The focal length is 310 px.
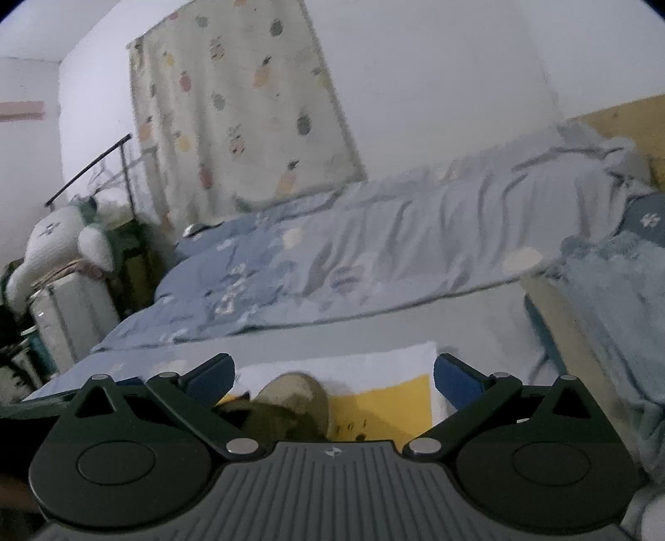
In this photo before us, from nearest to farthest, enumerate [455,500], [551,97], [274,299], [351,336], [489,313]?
[455,500] → [489,313] → [351,336] → [274,299] → [551,97]

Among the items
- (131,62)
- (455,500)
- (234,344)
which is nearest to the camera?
(455,500)

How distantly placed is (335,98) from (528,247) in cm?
105.4

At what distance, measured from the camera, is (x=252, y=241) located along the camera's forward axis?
1.108 meters

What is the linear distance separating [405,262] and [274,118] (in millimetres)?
998

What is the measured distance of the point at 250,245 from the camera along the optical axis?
1.102 meters

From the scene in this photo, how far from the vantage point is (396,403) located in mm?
325

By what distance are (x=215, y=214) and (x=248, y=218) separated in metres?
0.231

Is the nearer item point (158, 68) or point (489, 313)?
point (489, 313)

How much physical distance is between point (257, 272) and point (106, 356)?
587 millimetres

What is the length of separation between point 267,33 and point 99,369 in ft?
5.314

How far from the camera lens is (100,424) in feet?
0.168

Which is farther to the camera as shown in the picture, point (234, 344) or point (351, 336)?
point (234, 344)

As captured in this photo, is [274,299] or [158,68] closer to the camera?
[274,299]

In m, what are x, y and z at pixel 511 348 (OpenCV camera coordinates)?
(0.249, 0.095, 0.377)

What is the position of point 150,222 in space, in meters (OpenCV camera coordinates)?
(-1.054, -0.343, 1.551)

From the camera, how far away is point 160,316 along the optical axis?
971mm

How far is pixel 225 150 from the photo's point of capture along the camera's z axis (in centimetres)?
139.1

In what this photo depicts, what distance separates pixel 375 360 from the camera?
42.2 cm

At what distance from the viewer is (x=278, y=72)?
1.235 m

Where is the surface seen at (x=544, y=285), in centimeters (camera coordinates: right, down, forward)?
(30.3, 0.6, 37.1)

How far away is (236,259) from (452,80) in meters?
1.218

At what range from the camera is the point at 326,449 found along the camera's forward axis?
0.181 ft
